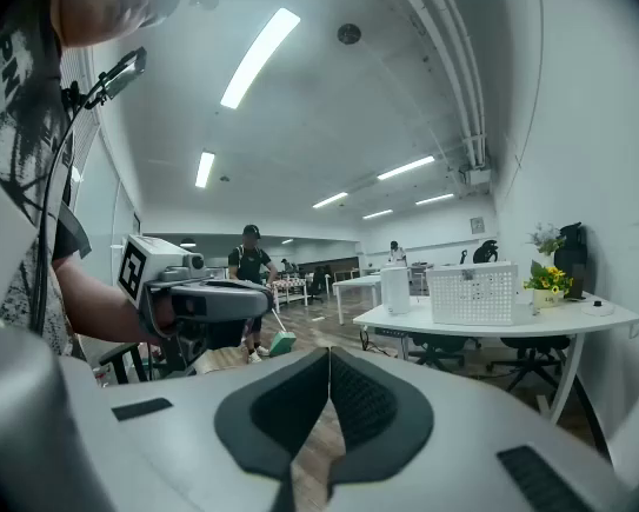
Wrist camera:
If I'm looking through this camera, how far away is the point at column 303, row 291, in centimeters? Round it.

About 507 centimeters.

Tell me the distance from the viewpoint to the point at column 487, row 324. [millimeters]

Looks like 461 millimeters.

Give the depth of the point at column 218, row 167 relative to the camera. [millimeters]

3959 millimeters, roughly.

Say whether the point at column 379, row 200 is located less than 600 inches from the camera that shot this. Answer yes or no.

Yes.

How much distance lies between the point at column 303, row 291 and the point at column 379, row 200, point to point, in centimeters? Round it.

Estimated: 437 centimeters.

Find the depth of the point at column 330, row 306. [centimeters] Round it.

434 centimeters or so.

